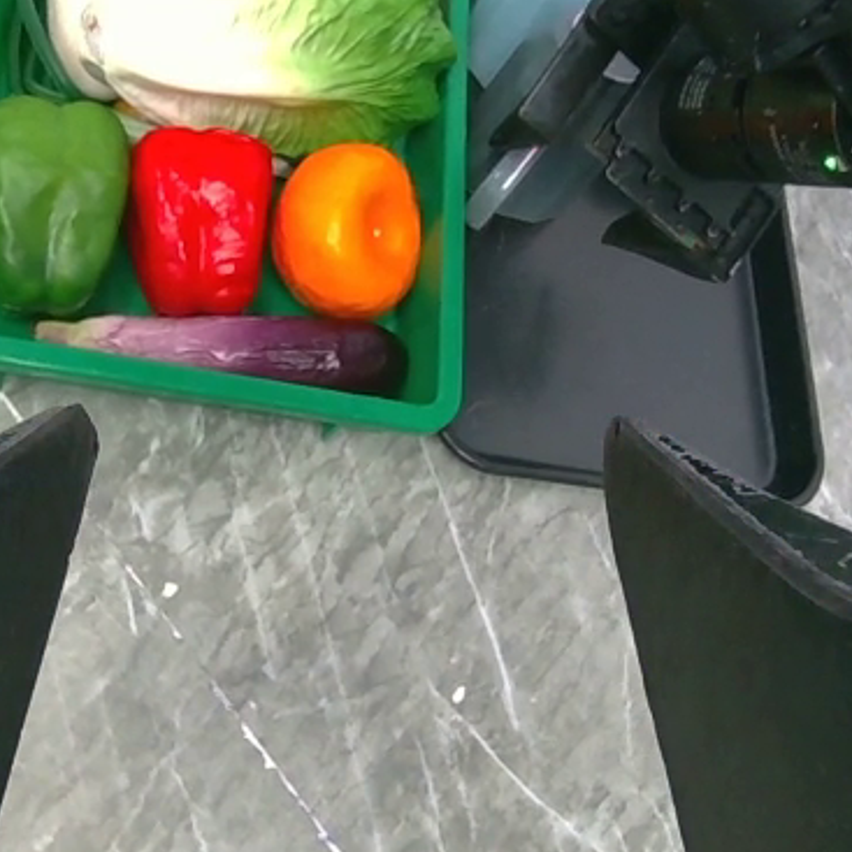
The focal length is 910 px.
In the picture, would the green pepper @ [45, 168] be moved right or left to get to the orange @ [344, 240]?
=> right
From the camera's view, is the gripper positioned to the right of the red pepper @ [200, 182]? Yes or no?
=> yes
